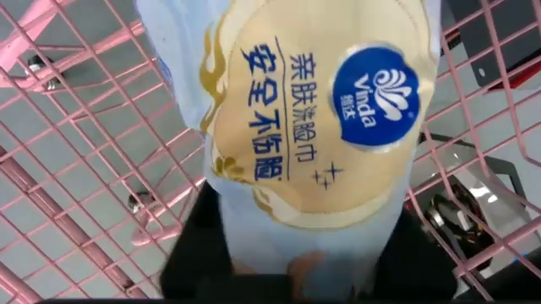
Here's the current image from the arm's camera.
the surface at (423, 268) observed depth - 75 mm
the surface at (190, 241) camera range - 78 mm
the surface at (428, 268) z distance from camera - 75 mm
